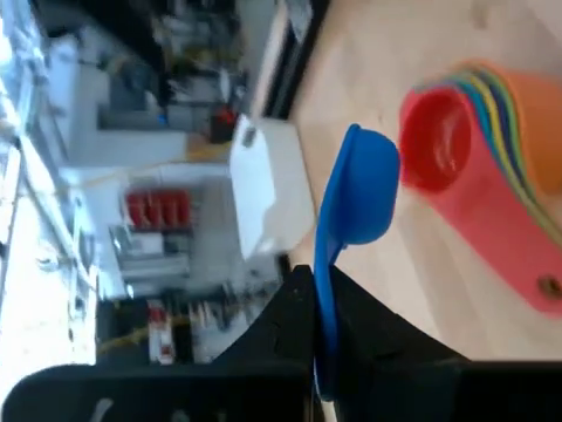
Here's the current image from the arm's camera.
What is the direct line distance between the surface at (x=294, y=204) and the surface at (x=196, y=47), in metres? Tell me briefly. -> The surface at (x=294, y=204) and the surface at (x=196, y=47) are 4.154 m apart.
Estimate depth: the surface at (x=294, y=204). Answer in metres. Tell me briefly. -> The surface at (x=294, y=204) appears at a camera distance of 0.524 m.
Check if the blue bowl at (x=360, y=189) is closer to camera than the red cup at (x=438, y=135). True or false? -> true
How far does the camera sit from the surface at (x=488, y=129), in metres? Tell me briefly. -> The surface at (x=488, y=129) is at a depth of 0.179 m.
Can you tell how far the surface at (x=73, y=328) is from the camera, in metres? Tell me briefly. -> From where the picture was taken, the surface at (x=73, y=328) is about 3.780 m away.
